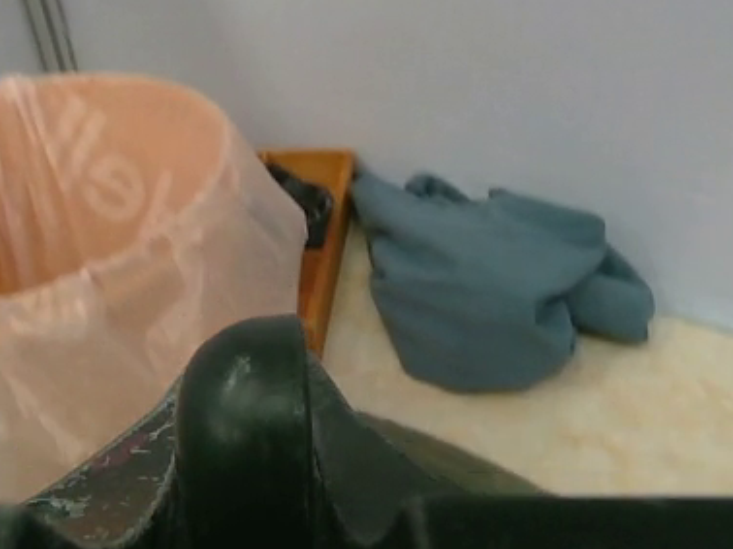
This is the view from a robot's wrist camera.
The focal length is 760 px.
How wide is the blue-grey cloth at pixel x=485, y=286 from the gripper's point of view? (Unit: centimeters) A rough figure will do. Roughly 21 cm.
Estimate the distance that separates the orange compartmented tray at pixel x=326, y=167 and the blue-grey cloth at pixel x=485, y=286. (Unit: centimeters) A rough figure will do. About 27 cm apart.
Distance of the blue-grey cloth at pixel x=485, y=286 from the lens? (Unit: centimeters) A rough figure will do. The camera is 53 cm from the blue-grey cloth at pixel x=485, y=286.
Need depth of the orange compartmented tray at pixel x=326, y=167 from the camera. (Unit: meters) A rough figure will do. About 0.75 m from the camera.
